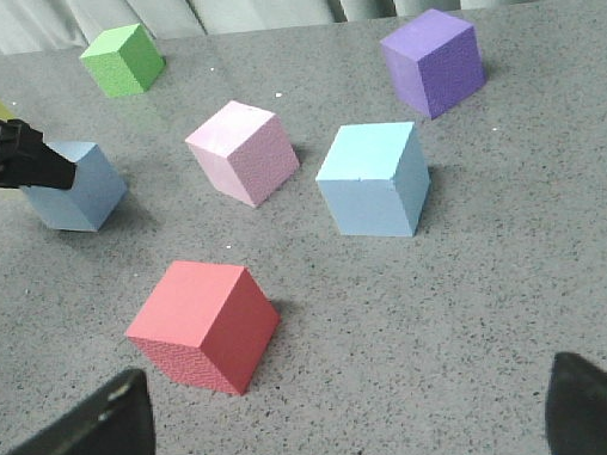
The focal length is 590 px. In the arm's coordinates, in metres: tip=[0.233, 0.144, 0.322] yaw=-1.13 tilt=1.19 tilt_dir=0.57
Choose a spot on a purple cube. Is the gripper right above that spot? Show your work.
Purple cube: pixel (434, 61)
Where the gripper would land: below the picture
Error right in the picture ≈ 0.029 m
Error up in the picture ≈ 0.394 m
Picture right, in the arm's axes = (cos(yaw), sin(yaw)) = (cos(-1.13), sin(-1.13)) = (0.427, -0.904)
Picture up, in the arm's axes = (-sin(yaw), cos(yaw)) = (0.904, 0.427)
Move = error right * picture right + error up * picture up = 0.029 * (0.427, -0.904) + 0.394 * (0.904, 0.427) = (0.369, 0.142) m
Goal = tip + move = (0.233, 0.144) + (0.369, 0.142) = (0.602, 0.286) m
Distance to move = sqrt(0.369^2 + 0.142^2) = 0.395 m
Lined up (within 0.02 m)? 0.395 >= 0.02, so no
